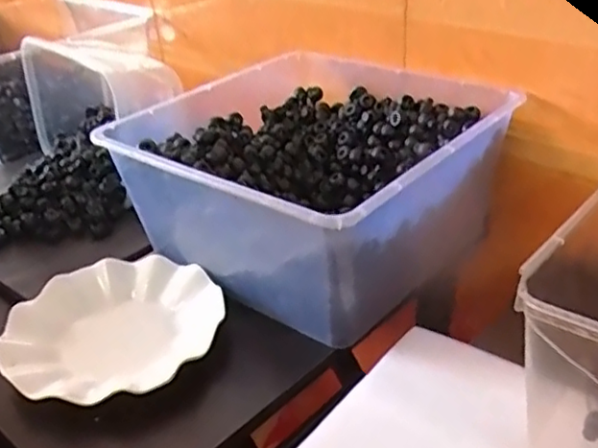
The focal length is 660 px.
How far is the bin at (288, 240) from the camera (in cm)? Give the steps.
Endpoints: (90, 138), (504, 138)
Physical size: about 40.7 cm
Size in pixels = 504 - 90 = 414 px
Distance from the camera = focal length * physical size / size in pixels = 660 * 40.7 / 414 = 64.9 cm
